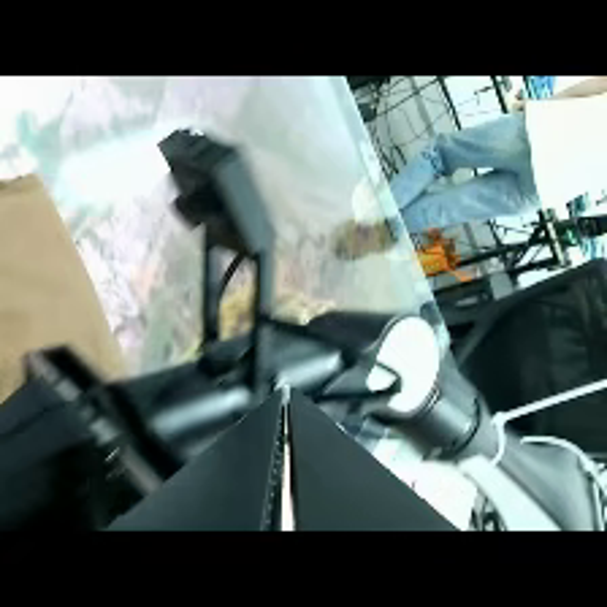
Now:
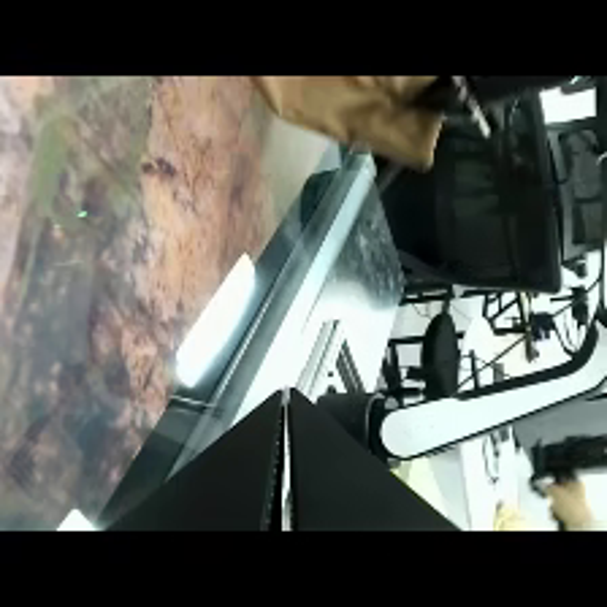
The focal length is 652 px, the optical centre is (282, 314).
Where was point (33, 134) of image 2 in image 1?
[149, 319]
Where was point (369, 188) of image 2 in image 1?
[444, 357]
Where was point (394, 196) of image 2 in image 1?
[477, 365]
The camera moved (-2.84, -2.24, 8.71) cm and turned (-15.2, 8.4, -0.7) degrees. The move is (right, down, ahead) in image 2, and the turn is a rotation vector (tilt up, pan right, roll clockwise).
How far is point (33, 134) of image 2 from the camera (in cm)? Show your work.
Match in image 1: (149, 319)
Lens distortion: small
Without the rotation = (149, 319) rotated by (15.2, -8.4, 0.7) degrees = (39, 136)
Disparity in x = 39 - 33 = 6 px, too small to triangulate
Estimated depth ≈ 44.2 cm
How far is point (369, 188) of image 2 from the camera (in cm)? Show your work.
Match in image 1: (444, 357)
Lens distortion: small
Without the rotation = (444, 357) rotated by (15.2, -8.4, 0.7) degrees = (347, 184)
Disparity in x = 347 - 369 = -22 px
Pixels from centre = 347 - 282 = 65 px
Depth = (focal length · move right - pixels from centre · move ahead) / disparity = (652 · (-2.84) - 65 · 8.71) / (-22) = (-1851.68 - 566.15) / (-22) = -2417.83 / (-22) = 109.9 cm
